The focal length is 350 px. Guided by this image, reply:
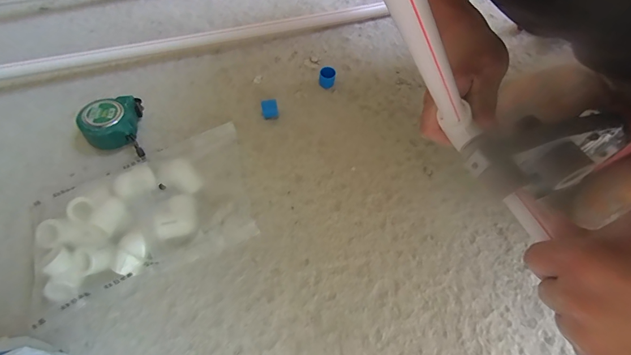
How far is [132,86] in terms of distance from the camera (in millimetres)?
490

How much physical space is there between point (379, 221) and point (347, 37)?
1.019ft

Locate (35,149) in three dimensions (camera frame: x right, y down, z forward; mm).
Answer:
(-356, -36, 437)

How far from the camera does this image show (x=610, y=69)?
0.39 m

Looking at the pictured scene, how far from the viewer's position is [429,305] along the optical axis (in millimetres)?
358

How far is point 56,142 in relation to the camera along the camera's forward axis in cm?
44.1

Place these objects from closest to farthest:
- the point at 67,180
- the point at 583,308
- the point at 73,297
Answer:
the point at 583,308 < the point at 73,297 < the point at 67,180

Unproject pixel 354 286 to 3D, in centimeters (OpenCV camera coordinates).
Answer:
(4.1, 11.3, 36.6)

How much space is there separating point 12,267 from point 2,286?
20 millimetres

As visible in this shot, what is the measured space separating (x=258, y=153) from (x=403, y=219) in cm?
19.4

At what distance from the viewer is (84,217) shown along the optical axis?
36.4cm

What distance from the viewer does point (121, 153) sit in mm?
436

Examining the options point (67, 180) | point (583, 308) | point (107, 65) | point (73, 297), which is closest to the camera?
point (583, 308)

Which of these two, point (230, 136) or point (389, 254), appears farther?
point (230, 136)

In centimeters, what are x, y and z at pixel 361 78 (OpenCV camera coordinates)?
(6.8, -14.6, 50.7)

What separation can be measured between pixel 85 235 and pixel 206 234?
0.429 ft

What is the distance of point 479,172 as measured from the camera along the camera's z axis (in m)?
0.31

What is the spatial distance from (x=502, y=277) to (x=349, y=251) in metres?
0.16

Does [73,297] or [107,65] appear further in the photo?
[107,65]

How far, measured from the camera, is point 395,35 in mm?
553

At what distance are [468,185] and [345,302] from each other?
207 millimetres

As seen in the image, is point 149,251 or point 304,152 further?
point 304,152

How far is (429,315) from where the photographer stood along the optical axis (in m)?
0.35
